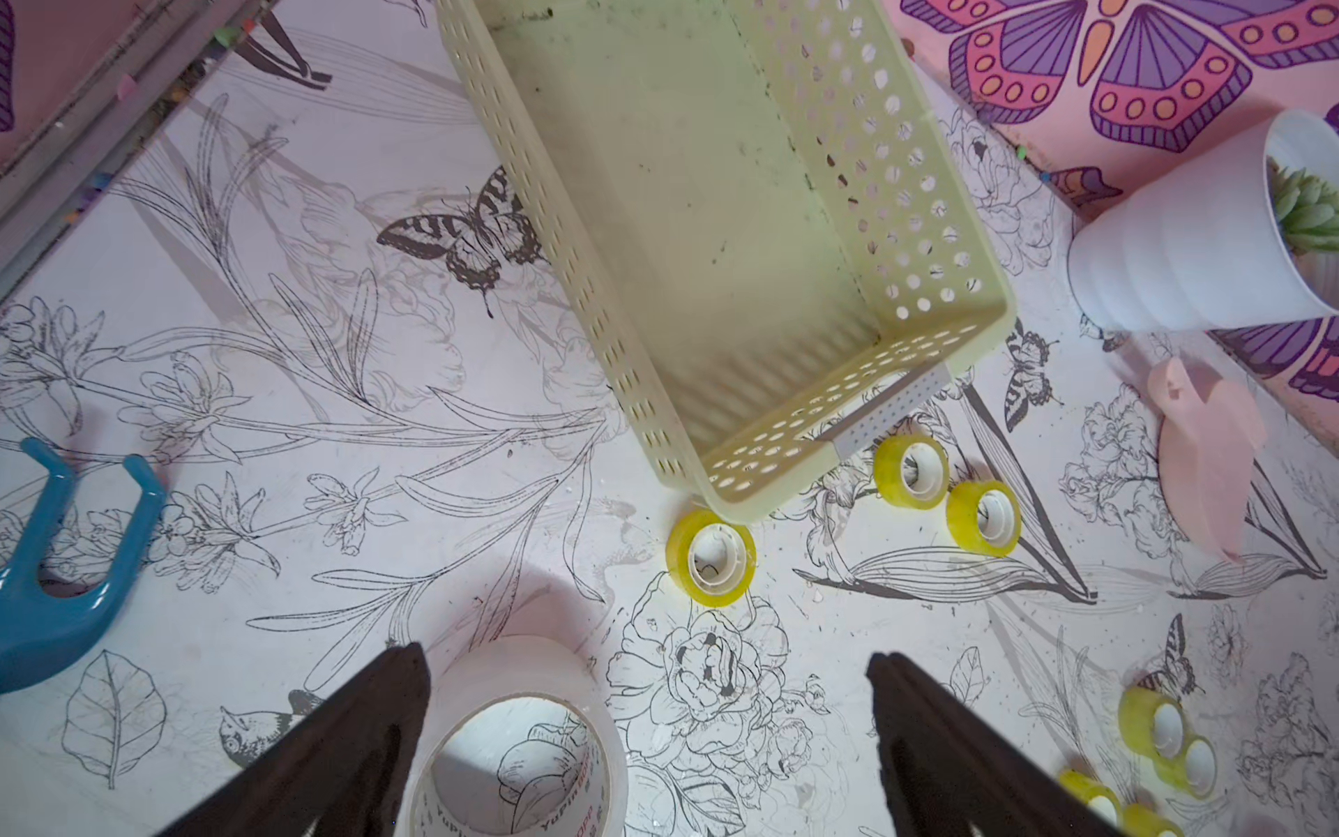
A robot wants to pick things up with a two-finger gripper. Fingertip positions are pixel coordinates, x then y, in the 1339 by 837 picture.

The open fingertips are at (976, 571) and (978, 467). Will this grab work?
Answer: Yes

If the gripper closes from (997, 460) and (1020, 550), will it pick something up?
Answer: No

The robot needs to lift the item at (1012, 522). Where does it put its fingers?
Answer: [[974, 466], [977, 571]]

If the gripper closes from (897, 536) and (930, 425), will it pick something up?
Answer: Yes

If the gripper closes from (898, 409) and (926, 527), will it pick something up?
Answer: No

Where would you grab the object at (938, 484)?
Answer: [[880, 520], [934, 435]]

